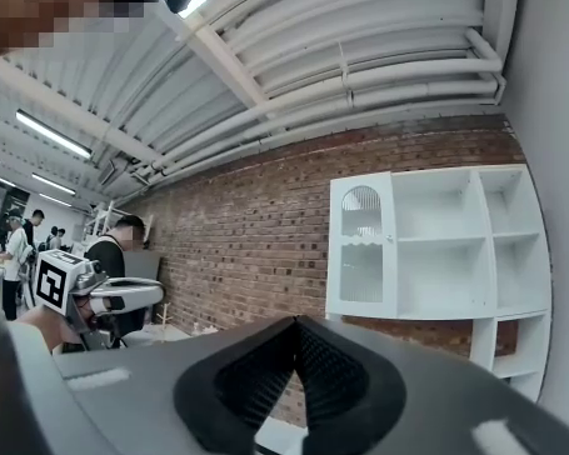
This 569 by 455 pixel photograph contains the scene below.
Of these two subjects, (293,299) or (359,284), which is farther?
(293,299)

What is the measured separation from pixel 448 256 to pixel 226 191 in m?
1.801

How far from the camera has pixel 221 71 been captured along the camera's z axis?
1.070 meters

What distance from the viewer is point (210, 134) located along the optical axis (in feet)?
4.862

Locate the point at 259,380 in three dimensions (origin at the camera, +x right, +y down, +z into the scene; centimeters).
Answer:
(-1.3, 7.1, 7.4)

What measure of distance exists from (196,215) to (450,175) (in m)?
2.135

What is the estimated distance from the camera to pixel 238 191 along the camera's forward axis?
1.721m

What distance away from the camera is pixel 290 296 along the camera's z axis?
1202mm

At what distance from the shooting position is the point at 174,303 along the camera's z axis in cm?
181.1

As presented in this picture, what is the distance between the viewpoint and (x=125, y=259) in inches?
67.14

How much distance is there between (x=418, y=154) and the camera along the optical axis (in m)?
1.002

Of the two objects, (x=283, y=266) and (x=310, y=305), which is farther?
(x=283, y=266)

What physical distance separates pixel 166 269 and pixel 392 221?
229.6cm

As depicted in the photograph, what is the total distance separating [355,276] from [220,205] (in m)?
1.439

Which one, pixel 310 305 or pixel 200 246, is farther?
pixel 200 246

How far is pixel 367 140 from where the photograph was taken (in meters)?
1.214

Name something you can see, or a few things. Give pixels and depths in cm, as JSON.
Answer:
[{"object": "door", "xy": [362, 248], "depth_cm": 79.7}]

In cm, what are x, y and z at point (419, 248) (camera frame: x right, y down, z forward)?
(65.1, 10.1, 78.4)
